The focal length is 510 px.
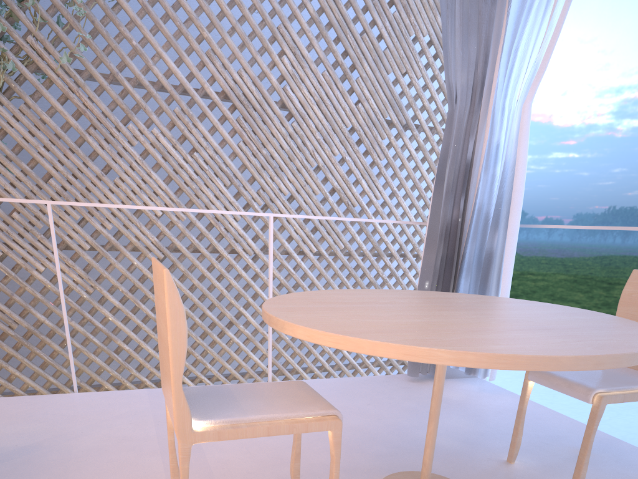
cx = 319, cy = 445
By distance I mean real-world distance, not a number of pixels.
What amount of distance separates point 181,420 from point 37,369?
8.34 feet

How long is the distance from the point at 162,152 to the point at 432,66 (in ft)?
5.79

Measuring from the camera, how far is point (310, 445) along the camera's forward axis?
1171 mm

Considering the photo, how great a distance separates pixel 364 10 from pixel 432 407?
122 inches

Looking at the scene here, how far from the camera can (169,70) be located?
102 inches

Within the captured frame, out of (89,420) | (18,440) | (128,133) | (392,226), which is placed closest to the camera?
(18,440)

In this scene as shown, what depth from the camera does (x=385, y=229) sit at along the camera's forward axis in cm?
456

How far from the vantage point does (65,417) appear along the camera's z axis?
4.12 ft

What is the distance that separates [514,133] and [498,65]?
225 mm

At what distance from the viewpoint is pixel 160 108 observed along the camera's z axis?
263cm

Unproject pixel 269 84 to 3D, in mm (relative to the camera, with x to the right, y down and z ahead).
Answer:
(-369, -2691, 3821)

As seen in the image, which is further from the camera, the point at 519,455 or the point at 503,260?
the point at 503,260

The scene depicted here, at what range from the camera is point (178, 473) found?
2.82ft

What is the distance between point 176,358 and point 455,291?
124 centimetres

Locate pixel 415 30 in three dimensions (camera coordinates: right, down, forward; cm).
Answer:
(56, -243, 301)

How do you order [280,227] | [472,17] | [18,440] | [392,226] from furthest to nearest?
[392,226], [280,227], [472,17], [18,440]

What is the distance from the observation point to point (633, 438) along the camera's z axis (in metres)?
5.28

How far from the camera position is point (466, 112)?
143cm

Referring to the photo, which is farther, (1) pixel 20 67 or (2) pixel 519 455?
(1) pixel 20 67

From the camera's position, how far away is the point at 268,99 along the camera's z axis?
279 cm

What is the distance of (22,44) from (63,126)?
0.32 metres

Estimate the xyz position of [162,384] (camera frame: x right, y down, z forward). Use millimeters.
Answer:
(-240, -94, 785)

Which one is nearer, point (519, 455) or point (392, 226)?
point (519, 455)
